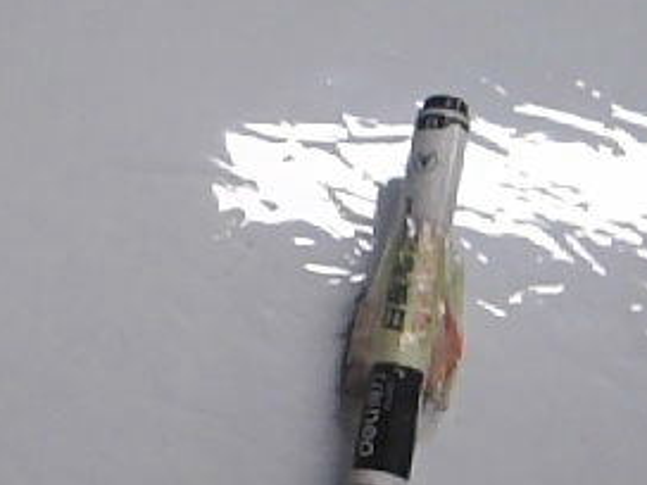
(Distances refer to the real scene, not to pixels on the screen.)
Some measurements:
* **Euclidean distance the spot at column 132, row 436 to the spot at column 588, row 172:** 6 inches
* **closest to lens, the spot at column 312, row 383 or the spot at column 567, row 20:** the spot at column 312, row 383
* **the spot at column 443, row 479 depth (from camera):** 12 inches
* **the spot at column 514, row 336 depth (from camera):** 13 inches
